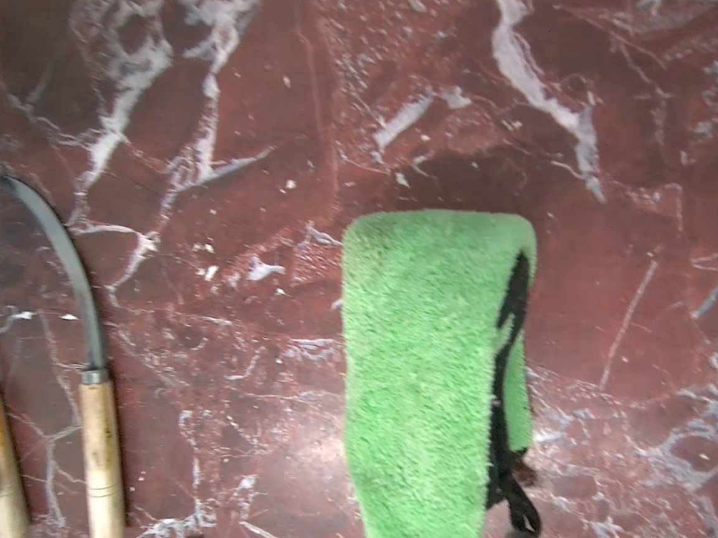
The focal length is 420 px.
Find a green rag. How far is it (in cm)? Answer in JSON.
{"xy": [431, 266], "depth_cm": 16.9}
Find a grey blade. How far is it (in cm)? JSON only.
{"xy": [59, 238], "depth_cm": 31.0}
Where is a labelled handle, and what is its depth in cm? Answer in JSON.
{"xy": [97, 390], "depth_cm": 31.0}
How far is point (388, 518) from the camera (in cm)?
19.0
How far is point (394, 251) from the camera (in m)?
0.18
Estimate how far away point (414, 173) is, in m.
0.22
